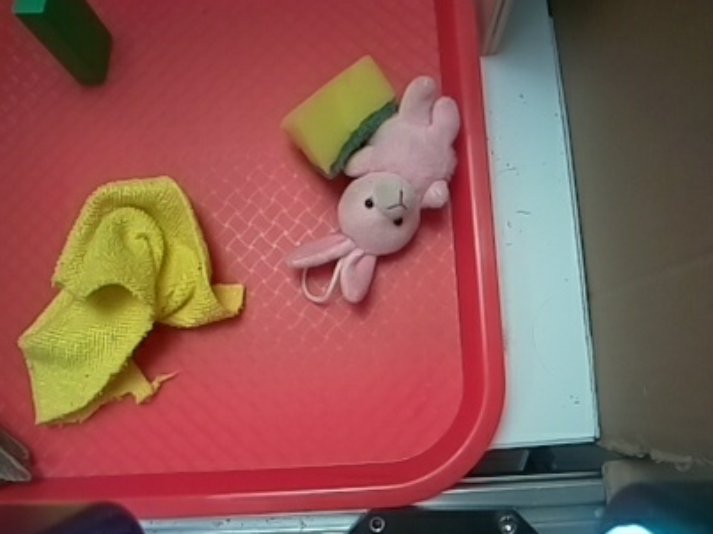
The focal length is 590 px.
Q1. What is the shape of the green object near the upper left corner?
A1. A rectangular block

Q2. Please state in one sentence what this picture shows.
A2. The picture shows a tray seen from above, holding a plush rabbit, a sponge, a crumpled cloth and a block-like object.

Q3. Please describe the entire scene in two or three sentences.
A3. A red tray with a raised rim fills most of the view, and on it lie a pink plush rabbit, a yellow and green sponge, a crumpled yellow cloth and a green block. To the right of the tray are a white surface and a brown panel that resembles cardboard. Dark parts, probably belonging to the gripper, are visible along the bottom edge.

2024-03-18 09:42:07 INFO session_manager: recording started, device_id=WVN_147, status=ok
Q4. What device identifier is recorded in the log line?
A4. The recorded device identifier is WVN_147.

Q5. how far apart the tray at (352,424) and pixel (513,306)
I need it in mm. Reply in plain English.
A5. My estimate is 104 millimeters.

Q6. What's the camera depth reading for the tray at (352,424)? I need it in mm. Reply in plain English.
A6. Roughly 292 millimeters.

